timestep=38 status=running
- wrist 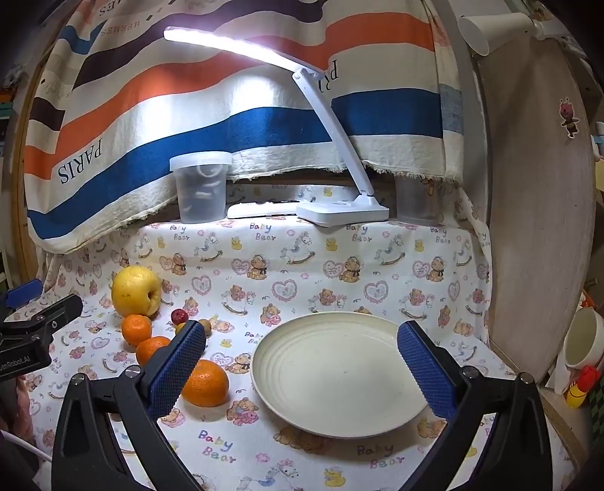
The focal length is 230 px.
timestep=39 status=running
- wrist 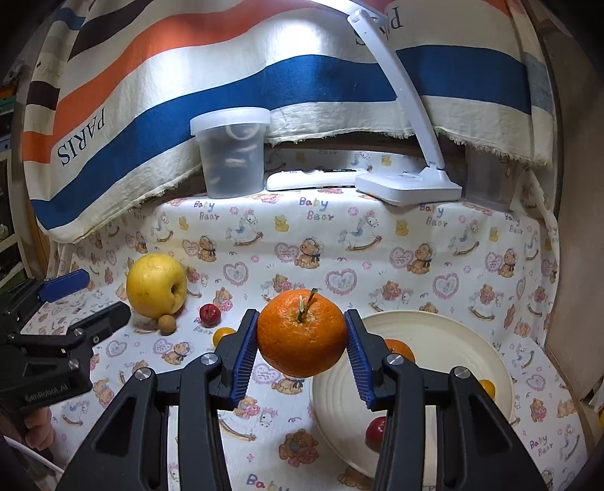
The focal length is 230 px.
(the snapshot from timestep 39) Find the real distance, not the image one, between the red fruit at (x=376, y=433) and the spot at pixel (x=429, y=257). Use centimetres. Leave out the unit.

19.5

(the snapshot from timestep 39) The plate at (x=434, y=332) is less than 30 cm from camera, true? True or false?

True.

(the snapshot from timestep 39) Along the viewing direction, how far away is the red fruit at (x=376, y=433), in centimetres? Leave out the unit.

12.3

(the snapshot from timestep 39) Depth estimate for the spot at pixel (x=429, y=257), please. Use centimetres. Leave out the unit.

23.9

